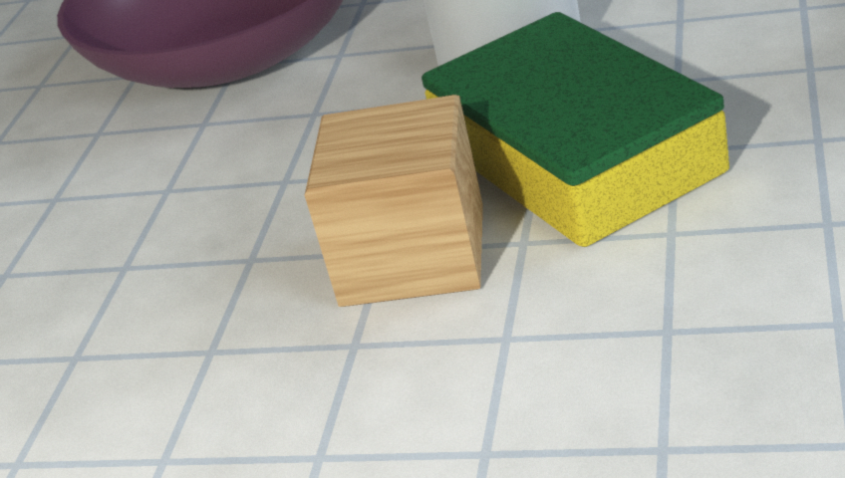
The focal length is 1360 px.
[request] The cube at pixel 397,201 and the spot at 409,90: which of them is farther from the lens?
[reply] The spot at 409,90.
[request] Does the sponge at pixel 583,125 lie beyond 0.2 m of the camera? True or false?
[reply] True.
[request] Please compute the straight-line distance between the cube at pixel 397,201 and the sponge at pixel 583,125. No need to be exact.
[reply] 0.08 m.
